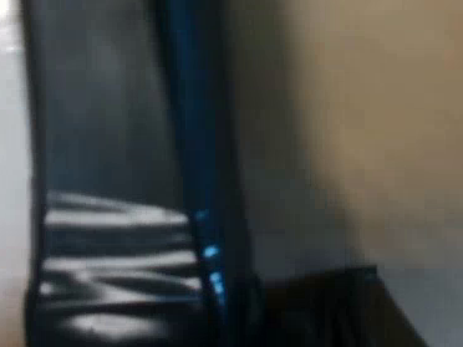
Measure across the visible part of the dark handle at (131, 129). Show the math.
Real span ≈ 2.6 cm
Edge pixels: (32, 136), (232, 123)
Span in pixels = sqrt((232 - 32)^2 + (136 - 123)^2) = 200 px
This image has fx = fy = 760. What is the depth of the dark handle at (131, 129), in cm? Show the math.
Distance = focal length * real span / span in pixels = 760 * 2.6 / 200 = 9.9 cm
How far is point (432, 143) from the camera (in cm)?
11.1
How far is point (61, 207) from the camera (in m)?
0.09
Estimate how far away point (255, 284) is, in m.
0.11
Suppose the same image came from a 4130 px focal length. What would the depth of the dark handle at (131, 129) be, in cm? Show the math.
Distance = focal length * real span / span in pixels = 4130 * 2.6 / 200 = 53.7 cm
